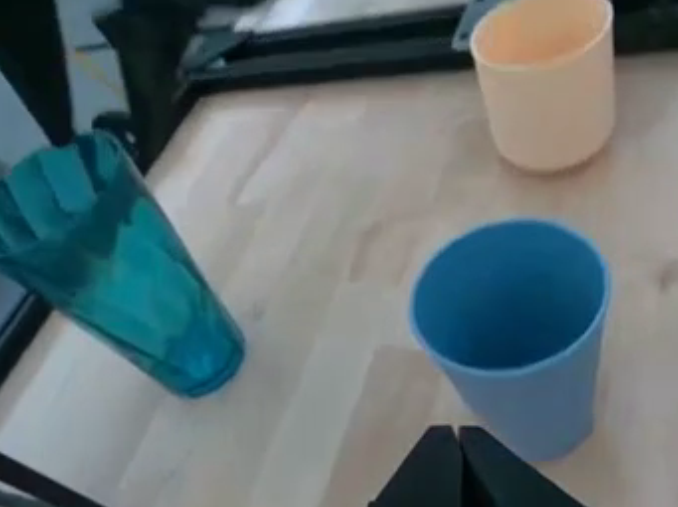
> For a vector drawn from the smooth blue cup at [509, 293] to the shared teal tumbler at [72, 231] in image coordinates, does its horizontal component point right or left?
left
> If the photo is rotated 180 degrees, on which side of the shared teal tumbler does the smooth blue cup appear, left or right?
left
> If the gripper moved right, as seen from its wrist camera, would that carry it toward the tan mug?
yes
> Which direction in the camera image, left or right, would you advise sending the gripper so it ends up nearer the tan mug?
right
